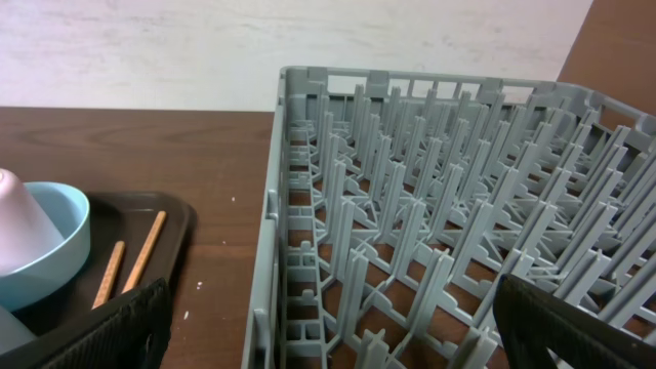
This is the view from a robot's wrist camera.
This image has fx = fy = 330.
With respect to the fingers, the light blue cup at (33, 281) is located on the left.
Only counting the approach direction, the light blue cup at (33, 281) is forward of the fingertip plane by 11.2 cm.
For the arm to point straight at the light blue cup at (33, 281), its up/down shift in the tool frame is 9.1 cm down.
